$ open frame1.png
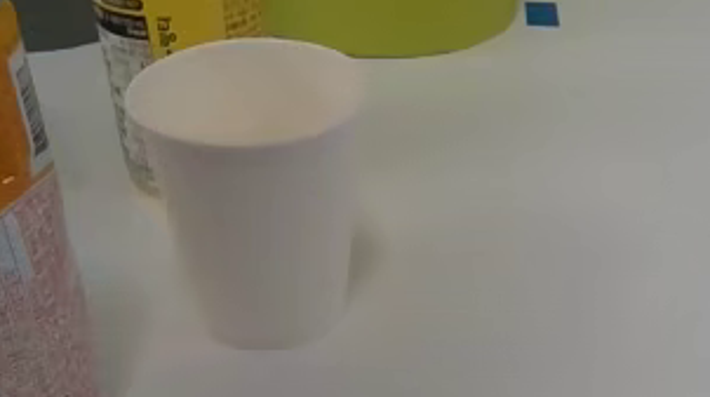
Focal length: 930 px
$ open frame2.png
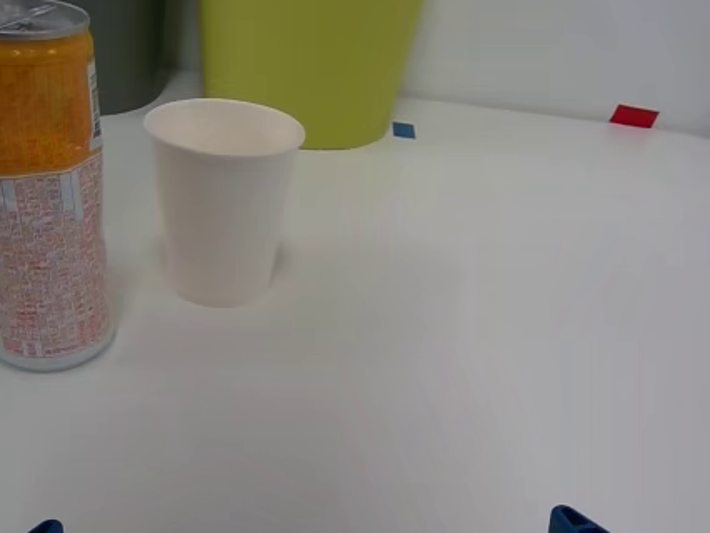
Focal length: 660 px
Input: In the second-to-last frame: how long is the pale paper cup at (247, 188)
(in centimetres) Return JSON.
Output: {"estimate_cm": 10.1}
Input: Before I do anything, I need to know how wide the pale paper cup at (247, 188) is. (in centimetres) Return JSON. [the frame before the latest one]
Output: {"estimate_cm": 5.8}
